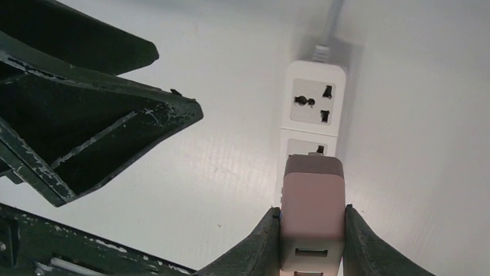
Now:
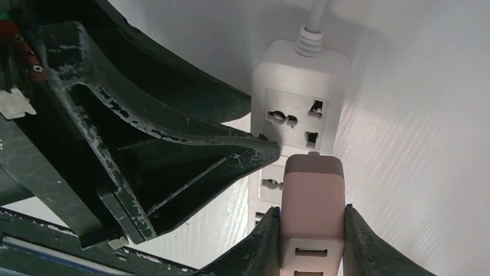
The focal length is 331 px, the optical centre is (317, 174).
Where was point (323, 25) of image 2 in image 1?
[330, 43]
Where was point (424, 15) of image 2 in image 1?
[393, 34]
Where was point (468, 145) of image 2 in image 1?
[439, 125]
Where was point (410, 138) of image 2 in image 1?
[396, 124]
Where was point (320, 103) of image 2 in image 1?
[330, 87]
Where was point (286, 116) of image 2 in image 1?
[307, 99]
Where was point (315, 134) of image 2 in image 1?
[327, 113]
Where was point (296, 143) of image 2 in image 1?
[314, 120]
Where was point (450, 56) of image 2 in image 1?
[414, 59]
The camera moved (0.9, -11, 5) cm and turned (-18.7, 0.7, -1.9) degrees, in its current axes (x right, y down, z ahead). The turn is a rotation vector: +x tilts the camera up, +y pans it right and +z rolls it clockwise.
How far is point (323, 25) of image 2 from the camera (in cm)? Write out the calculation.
In image 1: (330, 43)
Lens distortion: small
Without the rotation = (330, 43) rotated by (18.7, -0.7, 1.9) degrees = (336, -106)
Disparity in y = -106 - 25 = -131 px
Pixels from centre = -106 - 174 = -280 px
Depth = (focal length * move down - pixels from centre * move ahead) / disparity = (331 * (-11) - (-280) * 5) / (-131) = (-3641 - (-1400)) / (-131) = -2241 / (-131) = 17.1 cm
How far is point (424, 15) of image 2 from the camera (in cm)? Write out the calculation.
In image 1: (393, 34)
Lens distortion: small
Without the rotation = (393, 34) rotated by (18.7, -0.7, 1.9) degrees = (413, -116)
Disparity in y = -116 - 15 = -131 px
Pixels from centre = -116 - 174 = -290 px
Depth = (focal length * move down - pixels from centre * move ahead) / disparity = (331 * (-11) - (-290) * 5) / (-131) = (-3641 - (-1450)) / (-131) = -2191 / (-131) = 16.7 cm
